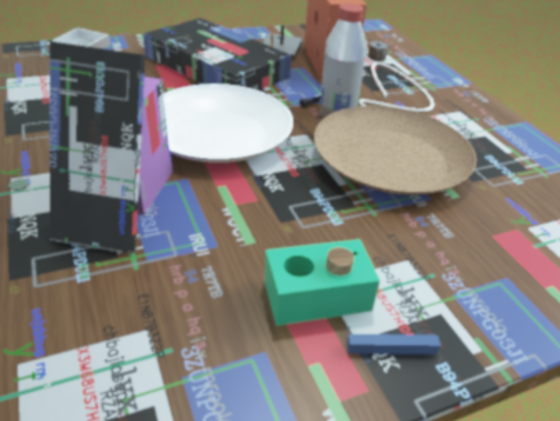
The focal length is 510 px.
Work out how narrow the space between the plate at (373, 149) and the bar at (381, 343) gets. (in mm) 180
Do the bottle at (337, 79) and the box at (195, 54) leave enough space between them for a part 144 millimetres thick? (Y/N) N
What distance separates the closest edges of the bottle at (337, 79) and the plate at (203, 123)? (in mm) 59
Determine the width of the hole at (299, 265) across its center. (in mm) 26
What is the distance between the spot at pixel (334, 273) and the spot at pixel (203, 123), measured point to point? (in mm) 334
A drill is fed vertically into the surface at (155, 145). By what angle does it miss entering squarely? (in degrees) 90
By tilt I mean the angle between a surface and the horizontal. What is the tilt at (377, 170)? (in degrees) 0
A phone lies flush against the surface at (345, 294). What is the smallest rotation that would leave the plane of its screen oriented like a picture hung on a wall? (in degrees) 0
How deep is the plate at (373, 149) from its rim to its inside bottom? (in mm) 20
